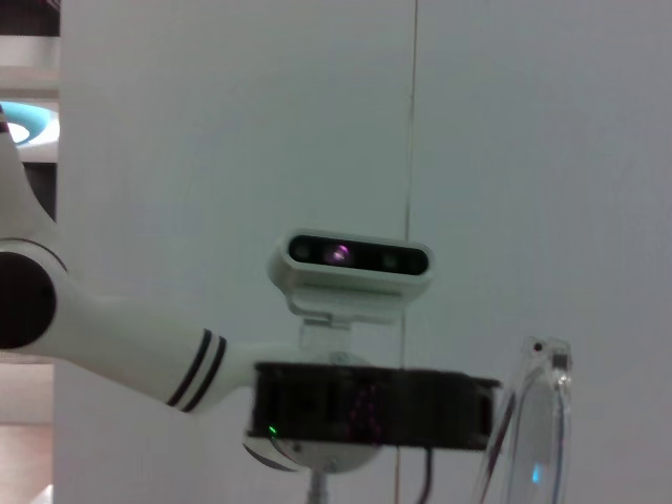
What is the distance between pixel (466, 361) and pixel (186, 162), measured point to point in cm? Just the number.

39.3

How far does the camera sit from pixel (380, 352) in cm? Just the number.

73.3

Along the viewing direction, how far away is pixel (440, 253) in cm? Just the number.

72.5

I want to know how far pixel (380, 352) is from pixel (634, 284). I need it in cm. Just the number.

29.4

